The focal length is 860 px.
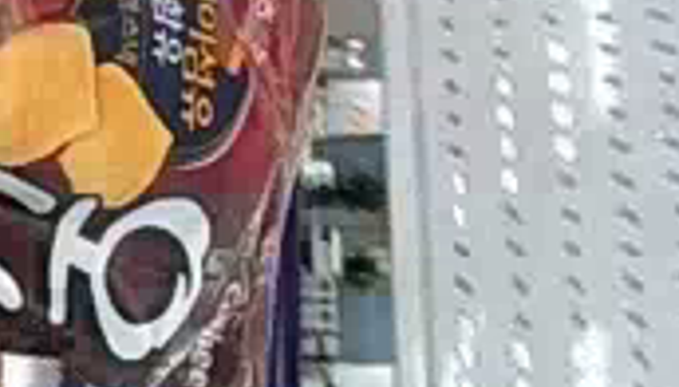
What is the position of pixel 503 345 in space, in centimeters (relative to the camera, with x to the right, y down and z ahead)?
(7.2, 6.9, 43.0)

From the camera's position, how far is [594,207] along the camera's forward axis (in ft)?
1.435

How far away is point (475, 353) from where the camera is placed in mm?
429

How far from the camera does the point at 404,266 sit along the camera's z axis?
433 mm

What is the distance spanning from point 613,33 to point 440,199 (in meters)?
0.118

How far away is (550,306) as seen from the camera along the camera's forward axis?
432mm

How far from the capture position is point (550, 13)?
0.447 metres

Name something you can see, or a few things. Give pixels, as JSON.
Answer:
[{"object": "bag", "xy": [108, 140]}]

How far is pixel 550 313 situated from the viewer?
1.416 feet

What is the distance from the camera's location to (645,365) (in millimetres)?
430

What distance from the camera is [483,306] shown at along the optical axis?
0.431 metres

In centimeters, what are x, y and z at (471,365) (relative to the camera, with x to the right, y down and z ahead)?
(5.8, 7.8, 42.8)
